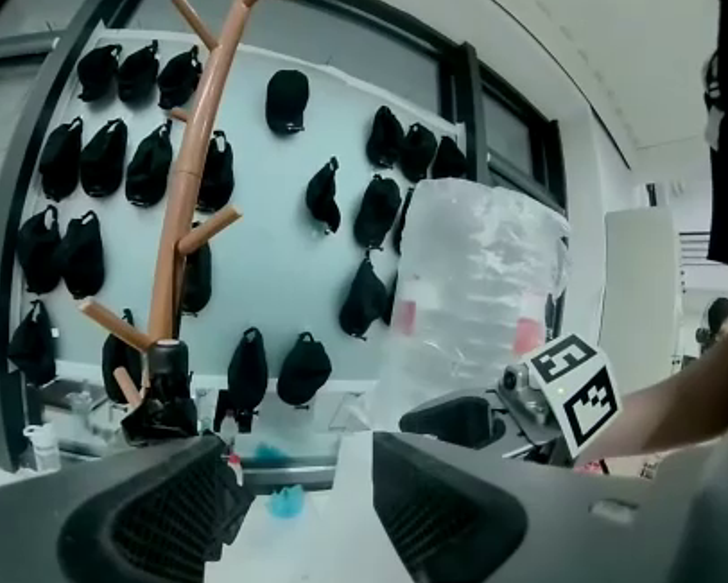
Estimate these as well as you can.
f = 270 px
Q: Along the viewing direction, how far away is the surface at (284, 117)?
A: The surface at (284, 117) appears at a camera distance of 80.7 centimetres.
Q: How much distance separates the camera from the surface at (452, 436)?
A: In this image, the depth of the surface at (452, 436) is roughly 28.1 centimetres.
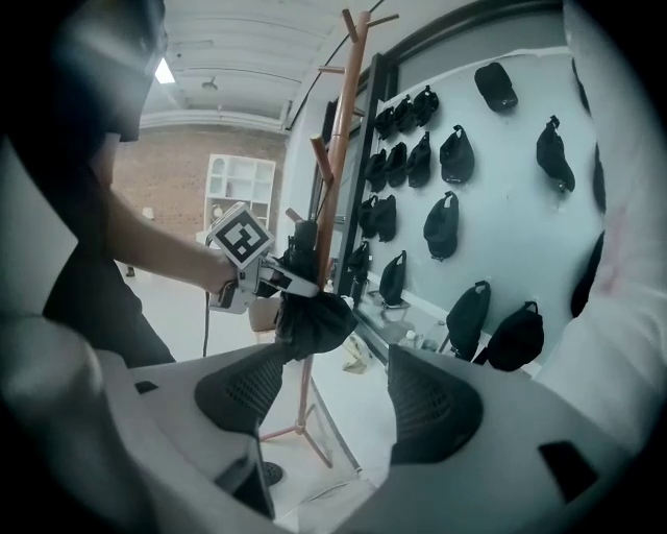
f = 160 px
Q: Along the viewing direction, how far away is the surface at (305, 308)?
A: The surface at (305, 308) appears at a camera distance of 28.2 centimetres.
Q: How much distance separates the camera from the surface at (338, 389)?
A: In this image, the depth of the surface at (338, 389) is roughly 72.3 centimetres.
